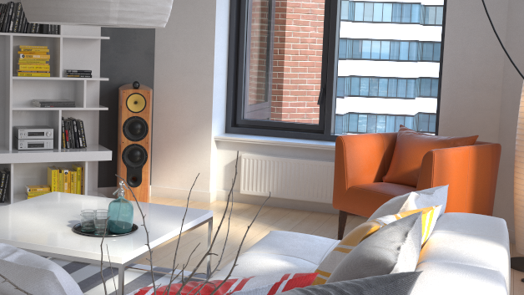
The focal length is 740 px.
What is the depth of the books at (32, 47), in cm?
620.3
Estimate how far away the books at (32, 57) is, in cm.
619.5
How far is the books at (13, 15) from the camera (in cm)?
605.0
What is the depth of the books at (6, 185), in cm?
609.4
